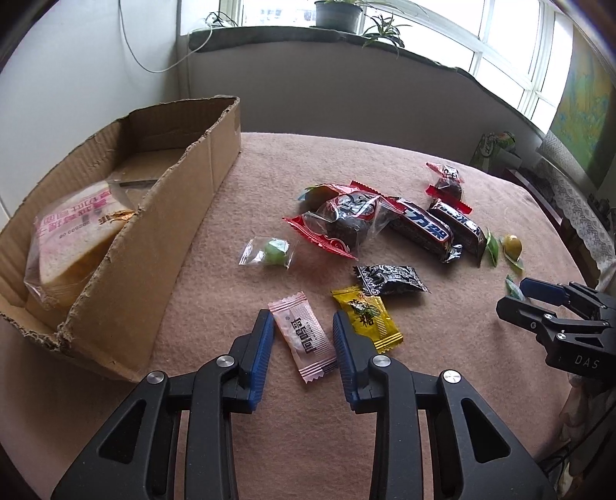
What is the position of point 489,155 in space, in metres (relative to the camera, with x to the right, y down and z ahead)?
(0.738, -0.399, 0.662)

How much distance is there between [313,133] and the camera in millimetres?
686

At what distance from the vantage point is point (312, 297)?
140mm

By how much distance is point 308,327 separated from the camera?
12.1cm

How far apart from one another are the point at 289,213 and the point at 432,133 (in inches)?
31.73

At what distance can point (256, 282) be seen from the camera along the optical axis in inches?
5.57

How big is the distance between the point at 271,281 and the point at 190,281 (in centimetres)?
5.2

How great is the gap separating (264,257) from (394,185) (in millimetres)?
169

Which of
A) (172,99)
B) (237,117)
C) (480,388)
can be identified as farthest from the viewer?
(172,99)

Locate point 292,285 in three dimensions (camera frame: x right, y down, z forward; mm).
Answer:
(-7, 18, 143)

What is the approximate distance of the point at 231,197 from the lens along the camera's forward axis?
19.1 cm

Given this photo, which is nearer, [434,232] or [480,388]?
[480,388]

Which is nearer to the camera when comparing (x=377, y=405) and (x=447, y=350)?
(x=377, y=405)

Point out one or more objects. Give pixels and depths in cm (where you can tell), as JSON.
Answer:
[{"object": "pink cloth-covered table", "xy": [270, 454], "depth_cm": 8.0}, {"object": "yellow packet", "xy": [368, 319], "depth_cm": 12.3}, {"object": "cardboard box", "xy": [162, 239], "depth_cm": 10.5}, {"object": "black packet", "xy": [389, 279], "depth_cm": 14.0}, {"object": "pink candy packet", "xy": [304, 337], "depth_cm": 11.8}, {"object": "clear-wrapped green candy", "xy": [274, 252]}]

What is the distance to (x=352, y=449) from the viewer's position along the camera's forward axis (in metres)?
0.084

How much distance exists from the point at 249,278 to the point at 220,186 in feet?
0.340

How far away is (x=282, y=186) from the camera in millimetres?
208

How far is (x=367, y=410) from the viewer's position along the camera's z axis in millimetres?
65
